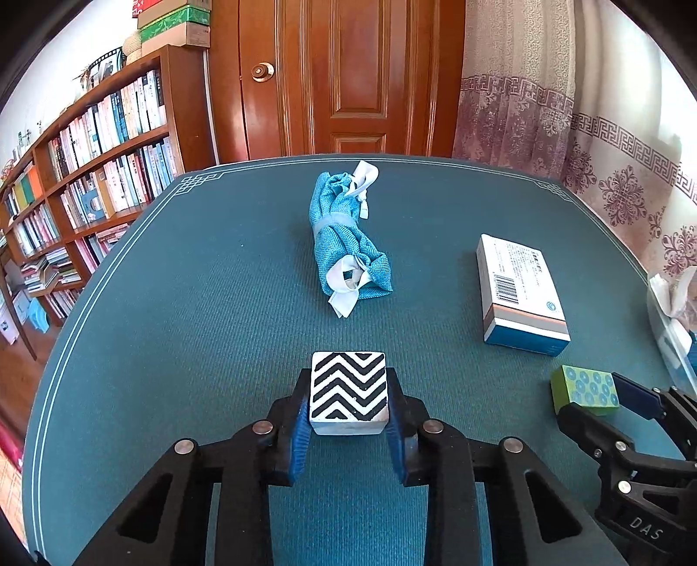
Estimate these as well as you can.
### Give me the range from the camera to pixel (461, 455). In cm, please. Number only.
6.4

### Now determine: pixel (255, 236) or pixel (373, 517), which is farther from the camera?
pixel (255, 236)

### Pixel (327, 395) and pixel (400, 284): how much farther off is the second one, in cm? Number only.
9.6

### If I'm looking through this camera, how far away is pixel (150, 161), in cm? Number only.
61.0

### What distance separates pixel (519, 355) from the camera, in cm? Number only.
15.2

